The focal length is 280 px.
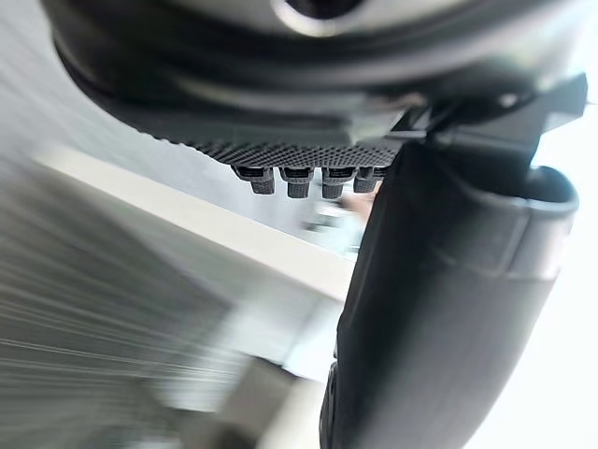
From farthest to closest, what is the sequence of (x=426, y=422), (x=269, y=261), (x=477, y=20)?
(x=269, y=261) > (x=426, y=422) > (x=477, y=20)

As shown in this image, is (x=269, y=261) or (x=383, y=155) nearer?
(x=383, y=155)

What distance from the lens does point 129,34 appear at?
4.0cm

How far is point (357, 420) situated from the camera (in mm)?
67

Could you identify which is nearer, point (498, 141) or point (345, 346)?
point (498, 141)

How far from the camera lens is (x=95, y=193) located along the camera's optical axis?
0.488 metres

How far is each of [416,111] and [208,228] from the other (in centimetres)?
38.2

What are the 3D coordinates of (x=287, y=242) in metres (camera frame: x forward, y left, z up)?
(0.358, 0.033, -0.006)

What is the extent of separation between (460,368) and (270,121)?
0.057m

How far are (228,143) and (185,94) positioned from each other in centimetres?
1.8

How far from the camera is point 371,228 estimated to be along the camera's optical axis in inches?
2.41

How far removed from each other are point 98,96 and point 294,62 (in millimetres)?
36

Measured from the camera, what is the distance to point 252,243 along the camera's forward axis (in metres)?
0.367

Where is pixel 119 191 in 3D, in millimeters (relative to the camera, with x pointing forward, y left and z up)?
(463, 323, 77)

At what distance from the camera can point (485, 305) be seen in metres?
0.045

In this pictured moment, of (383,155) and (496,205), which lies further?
(383,155)

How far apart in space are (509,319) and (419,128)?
0.117 feet

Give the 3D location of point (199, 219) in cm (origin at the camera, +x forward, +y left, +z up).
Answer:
(40.4, 16.5, 2.7)

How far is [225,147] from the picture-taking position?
69 mm

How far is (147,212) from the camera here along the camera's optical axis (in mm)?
442

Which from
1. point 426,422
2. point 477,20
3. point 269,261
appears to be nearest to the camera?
point 477,20

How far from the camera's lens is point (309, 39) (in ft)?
0.132

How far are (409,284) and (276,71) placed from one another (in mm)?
42
